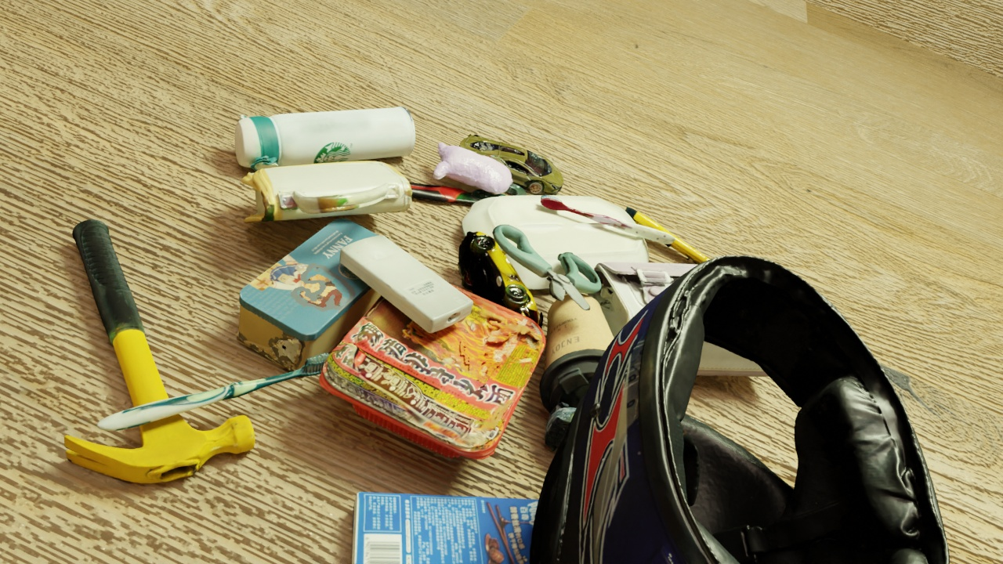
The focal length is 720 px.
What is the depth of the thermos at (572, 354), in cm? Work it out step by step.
Opposite edges: (587, 297), (574, 406)
Real size across the line of sight ≈ 11.2 cm
Size in pixels = √((587 - 574)² + (406 - 297)²) = 110 px
Distance = focal length × real size / size in pixels = 720 × 11.2 / 110 = 73.3 cm
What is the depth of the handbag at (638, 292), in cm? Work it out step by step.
Opposite edges: (597, 266), (766, 375)
Real size across the line of sight ≈ 22.8 cm
Size in pixels = √((766 - 597)² + (375 - 266)²) = 201 px
Distance = focal length × real size / size in pixels = 720 × 22.8 / 201 = 81.7 cm
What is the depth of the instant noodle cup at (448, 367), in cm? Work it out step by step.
Opposite edges: (354, 326), (516, 407)
Real size across the line of sight ≈ 16.8 cm
Size in pixels = √((516 - 354)² + (407 - 326)²) = 181 px
Distance = focal length × real size / size in pixels = 720 × 16.8 / 181 = 66.8 cm
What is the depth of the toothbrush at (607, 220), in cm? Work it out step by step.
Opposite edges: (540, 200), (674, 241)
Real size across the line of sight ≈ 17.9 cm
Size in pixels = √((674 - 540)² + (241 - 200)²) = 140 px
Distance = focal length × real size / size in pixels = 720 × 17.9 / 140 = 92.1 cm
